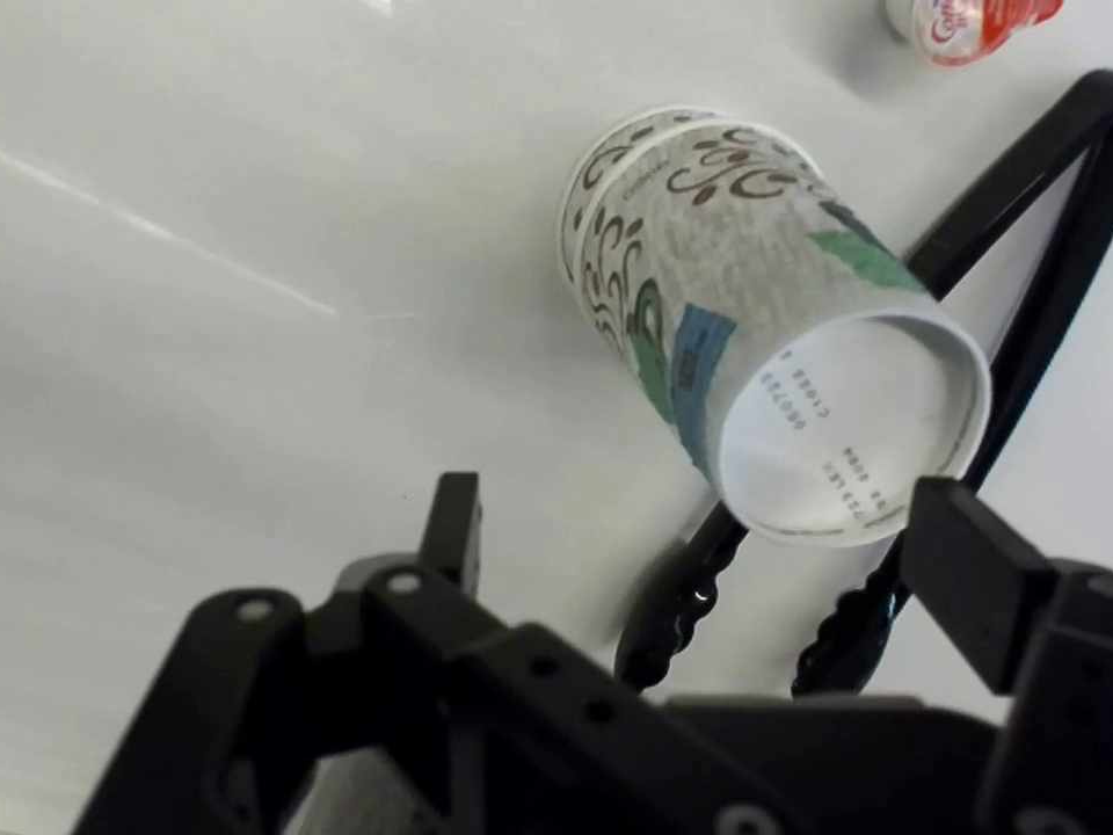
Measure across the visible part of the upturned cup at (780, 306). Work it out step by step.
Actual size ≈ 6.5 cm
Endpoints: (661, 415), (867, 228)
Size in the image = √((867 − 661)² + (415 − 228)²) = 278 px
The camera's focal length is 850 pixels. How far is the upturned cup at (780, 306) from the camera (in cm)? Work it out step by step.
Distance = focal length × actual size / size in the image = 850 × 6.5 / 278 = 19.9 cm
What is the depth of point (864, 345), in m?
0.178
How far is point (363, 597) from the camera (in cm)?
11.5
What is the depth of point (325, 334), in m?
0.312
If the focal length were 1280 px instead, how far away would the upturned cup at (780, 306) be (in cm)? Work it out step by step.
Distance = focal length × actual size / size in the image = 1280 × 6.5 / 278 = 29.9 cm
